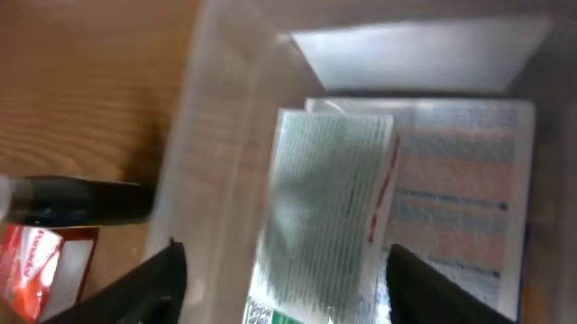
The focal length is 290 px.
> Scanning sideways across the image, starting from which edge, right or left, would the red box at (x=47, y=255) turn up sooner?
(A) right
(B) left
(B) left
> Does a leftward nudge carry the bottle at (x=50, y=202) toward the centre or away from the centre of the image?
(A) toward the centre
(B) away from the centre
(B) away from the centre
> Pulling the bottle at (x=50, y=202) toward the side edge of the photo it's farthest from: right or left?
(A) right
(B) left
(A) right
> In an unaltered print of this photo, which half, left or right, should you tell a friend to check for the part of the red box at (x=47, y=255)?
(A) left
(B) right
(A) left
